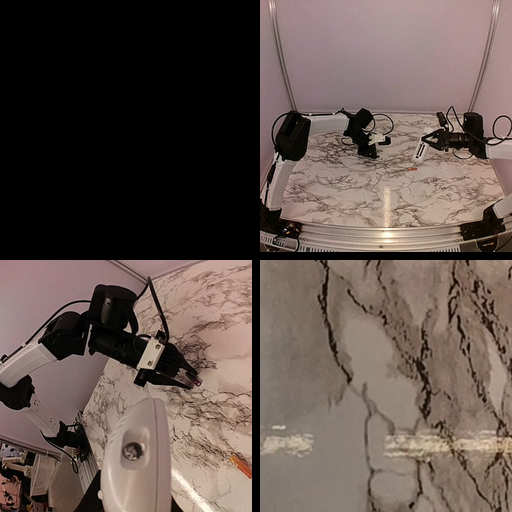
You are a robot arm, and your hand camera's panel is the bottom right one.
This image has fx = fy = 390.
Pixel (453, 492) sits 3.9 in from the camera.
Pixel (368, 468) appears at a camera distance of 3.8 in.
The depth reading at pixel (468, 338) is 4.2 in.
